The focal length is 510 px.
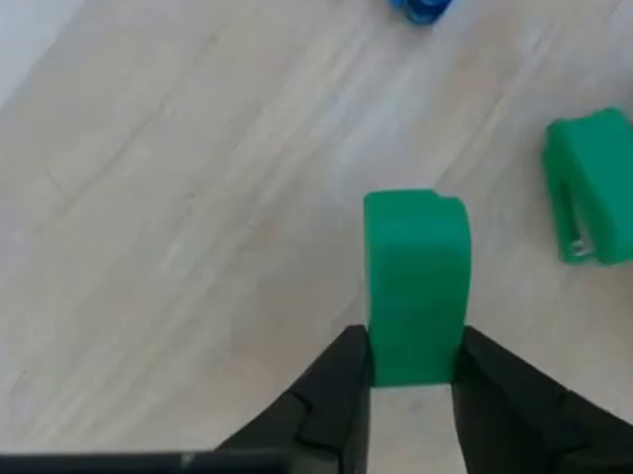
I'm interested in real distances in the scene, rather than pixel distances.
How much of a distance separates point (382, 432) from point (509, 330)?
44 mm

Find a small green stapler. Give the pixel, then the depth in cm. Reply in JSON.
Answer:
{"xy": [415, 303], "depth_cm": 9.2}

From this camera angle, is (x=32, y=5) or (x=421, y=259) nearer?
(x=421, y=259)

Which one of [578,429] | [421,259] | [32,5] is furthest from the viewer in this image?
[32,5]

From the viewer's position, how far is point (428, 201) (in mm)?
91

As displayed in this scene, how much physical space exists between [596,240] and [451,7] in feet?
0.228

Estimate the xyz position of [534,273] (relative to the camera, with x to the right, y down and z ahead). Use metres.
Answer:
(0.060, 0.010, 0.135)

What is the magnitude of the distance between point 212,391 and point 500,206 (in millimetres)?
89

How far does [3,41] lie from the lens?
12.3cm

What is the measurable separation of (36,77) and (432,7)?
93 mm

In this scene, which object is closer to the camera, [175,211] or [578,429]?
[578,429]

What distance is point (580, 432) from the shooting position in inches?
2.32

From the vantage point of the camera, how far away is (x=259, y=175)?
12.8 cm

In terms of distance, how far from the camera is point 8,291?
12.5 cm

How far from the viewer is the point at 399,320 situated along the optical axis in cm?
9.4

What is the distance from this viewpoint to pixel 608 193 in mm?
113

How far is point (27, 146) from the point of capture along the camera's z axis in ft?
0.407

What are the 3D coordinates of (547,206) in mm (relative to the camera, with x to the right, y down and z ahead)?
(63, -8, 134)
